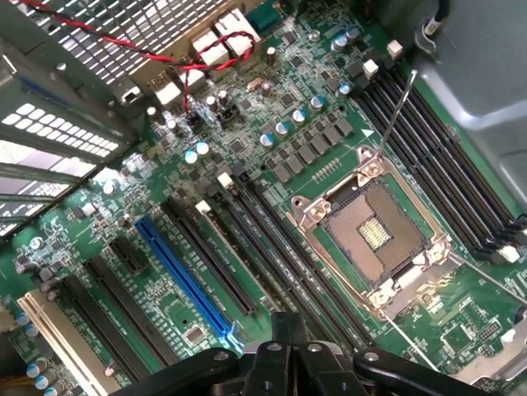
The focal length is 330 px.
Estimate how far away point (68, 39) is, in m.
0.132
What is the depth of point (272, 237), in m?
0.212
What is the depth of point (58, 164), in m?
0.175
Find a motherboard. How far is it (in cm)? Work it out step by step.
Location: (255, 204)
Opposite edges: (65, 199), (510, 196)
Size in pixels = √((510 − 65)² + (199 − 196)²) = 445 px
Actual size ≈ 29.9 cm
Distance from the camera = focal length × actual size / size in pixels = 330 × 29.9 / 445 = 22.2 cm
